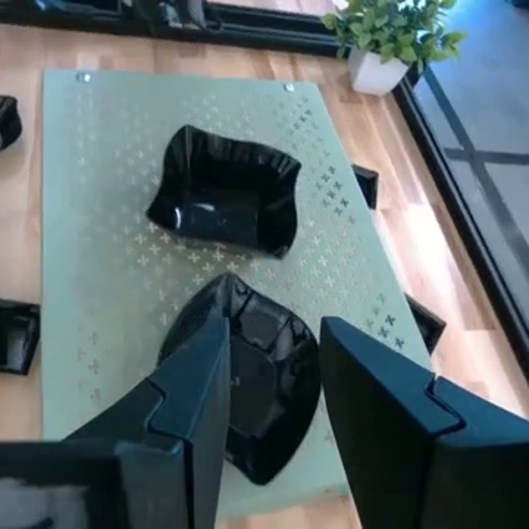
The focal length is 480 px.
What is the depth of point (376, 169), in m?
0.613
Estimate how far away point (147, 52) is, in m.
0.634
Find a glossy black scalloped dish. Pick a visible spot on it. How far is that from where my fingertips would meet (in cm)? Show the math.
Where the fingertips would meet: pixel (286, 345), depth ≈ 10.9 cm
Glossy black scalloped dish: pixel (224, 200), depth ≈ 33.0 cm
Forward = object depth - fingertip depth = 33.0 - 10.9 = 22.1 cm
Right of the fingertips ≈ -2.1 cm
Down from the fingertips ≈ -6.1 cm
Distance = √(forward² + right² + down²) = √(22.1² + (-2.1)² + (-6.1)²) = 23.0 cm
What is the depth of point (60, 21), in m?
0.610
